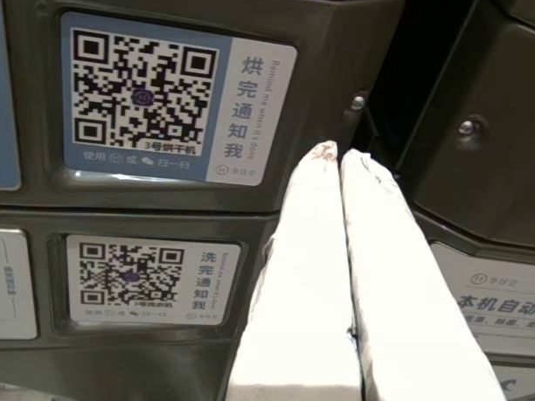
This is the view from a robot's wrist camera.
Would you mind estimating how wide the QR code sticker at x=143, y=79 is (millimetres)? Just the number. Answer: 61
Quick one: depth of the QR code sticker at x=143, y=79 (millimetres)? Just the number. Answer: 255
